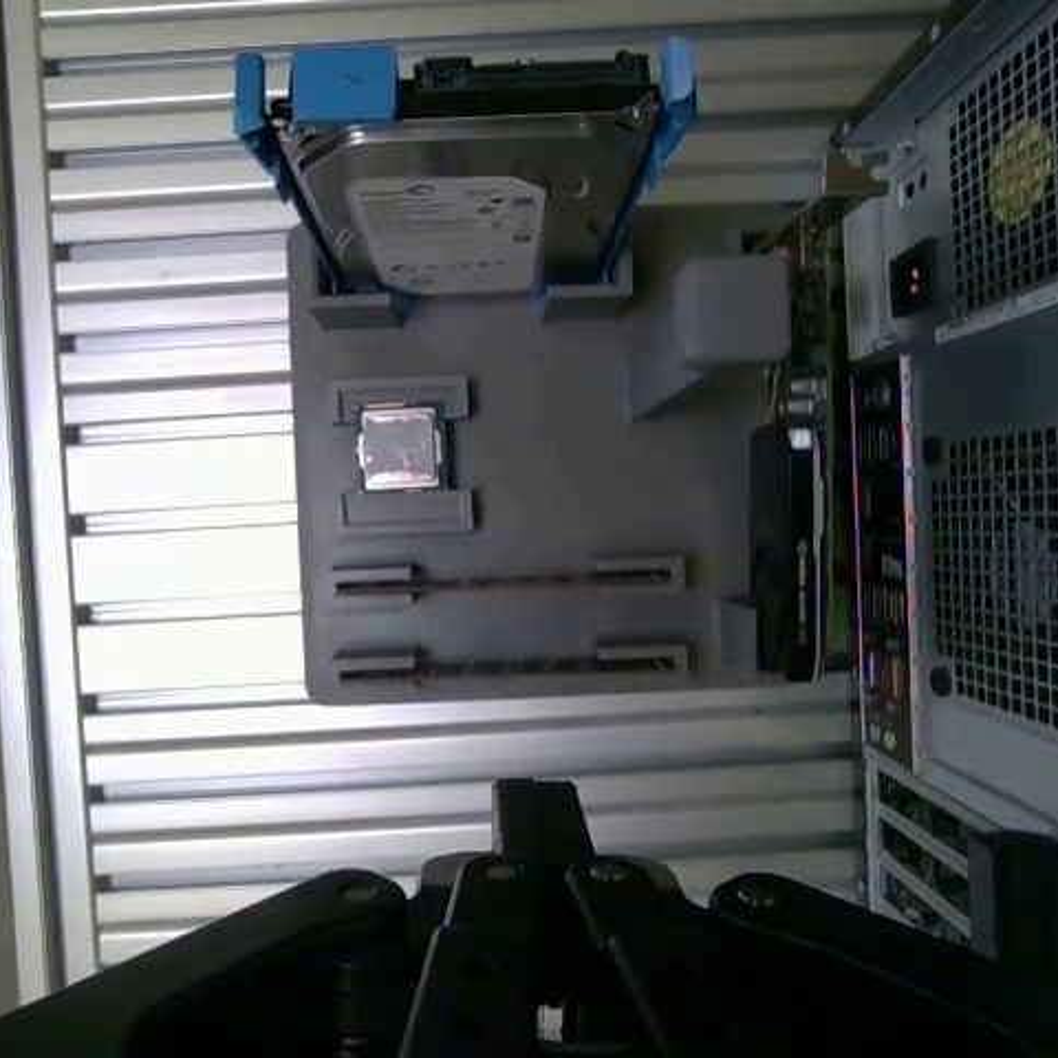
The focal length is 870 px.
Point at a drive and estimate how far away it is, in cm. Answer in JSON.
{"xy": [452, 210], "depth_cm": 27.1}
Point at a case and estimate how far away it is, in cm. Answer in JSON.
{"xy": [1026, 397], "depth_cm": 25.2}
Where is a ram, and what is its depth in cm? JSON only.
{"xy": [508, 583], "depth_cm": 36.6}
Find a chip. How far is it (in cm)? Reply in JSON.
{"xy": [404, 446], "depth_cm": 35.6}
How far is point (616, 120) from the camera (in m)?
0.224
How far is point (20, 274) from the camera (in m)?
0.373
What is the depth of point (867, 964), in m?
0.091
